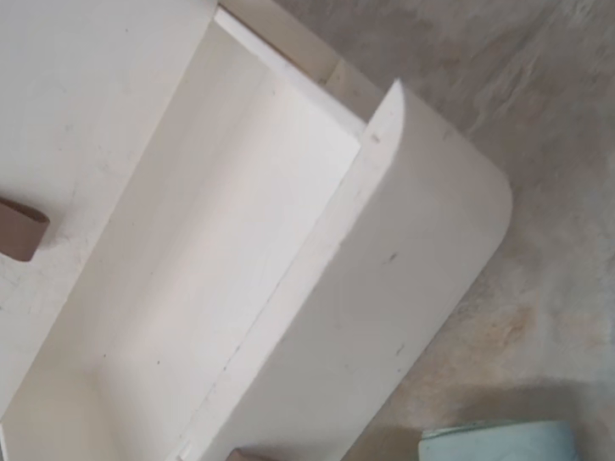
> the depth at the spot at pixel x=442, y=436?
25.3 cm.
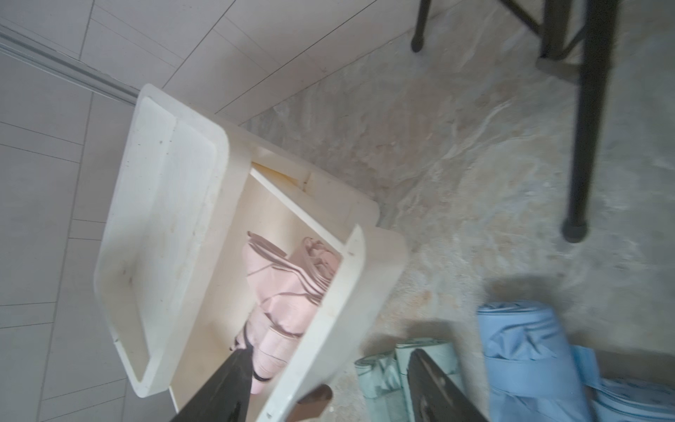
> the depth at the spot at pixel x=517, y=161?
27.1 cm.
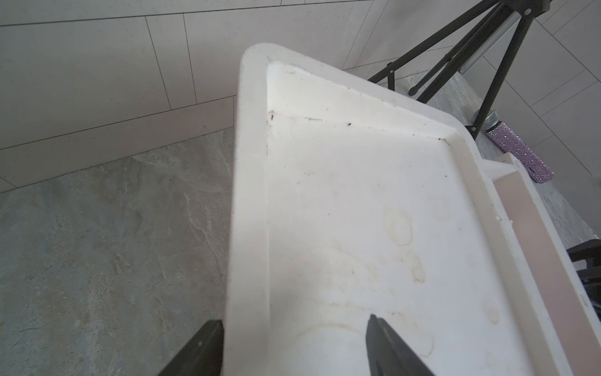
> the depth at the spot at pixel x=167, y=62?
28.4 cm.
